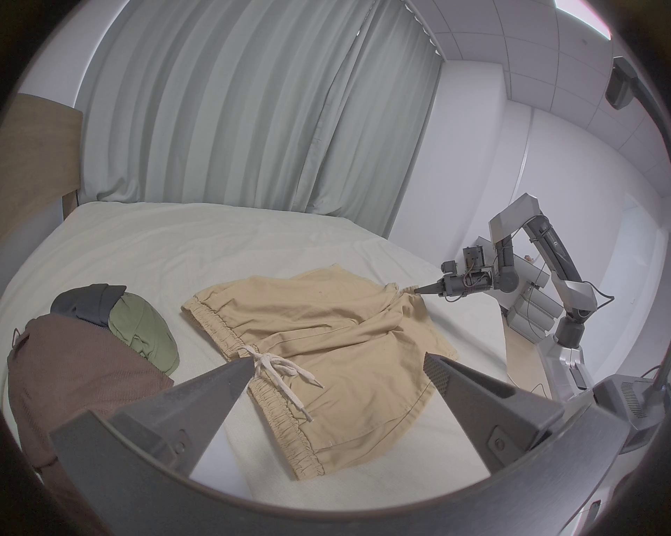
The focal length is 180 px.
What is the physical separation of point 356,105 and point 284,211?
1.022 metres

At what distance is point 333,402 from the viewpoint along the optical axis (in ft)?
0.679

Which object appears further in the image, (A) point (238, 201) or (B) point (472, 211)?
(B) point (472, 211)

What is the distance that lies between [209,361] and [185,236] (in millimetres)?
469

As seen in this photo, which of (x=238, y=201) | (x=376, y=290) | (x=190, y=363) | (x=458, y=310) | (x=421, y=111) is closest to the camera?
(x=190, y=363)

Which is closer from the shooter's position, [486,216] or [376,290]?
[376,290]

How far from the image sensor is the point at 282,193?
1.247 metres

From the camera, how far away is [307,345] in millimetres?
265

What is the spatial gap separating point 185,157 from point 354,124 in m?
1.212

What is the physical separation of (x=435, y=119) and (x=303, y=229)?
86.16 inches

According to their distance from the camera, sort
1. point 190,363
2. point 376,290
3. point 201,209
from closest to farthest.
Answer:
point 190,363 → point 376,290 → point 201,209

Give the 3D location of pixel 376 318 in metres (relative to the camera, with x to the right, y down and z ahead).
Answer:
(0.087, 0.107, 0.372)

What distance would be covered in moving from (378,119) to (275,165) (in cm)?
102.4

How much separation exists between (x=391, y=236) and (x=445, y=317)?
1868mm

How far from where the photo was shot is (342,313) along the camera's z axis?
34.3 centimetres

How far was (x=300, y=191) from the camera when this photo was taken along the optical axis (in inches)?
50.44

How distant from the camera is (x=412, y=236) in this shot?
213.6 cm

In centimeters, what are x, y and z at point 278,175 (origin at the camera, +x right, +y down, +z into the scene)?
(-39.1, -64.4, 113.7)

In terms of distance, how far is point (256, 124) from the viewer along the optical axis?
2.784ft

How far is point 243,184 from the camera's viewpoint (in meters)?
1.014

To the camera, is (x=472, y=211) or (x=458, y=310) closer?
(x=458, y=310)

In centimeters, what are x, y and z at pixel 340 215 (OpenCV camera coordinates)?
(5.3, -50.7, 170.4)

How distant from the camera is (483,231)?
5.911 ft
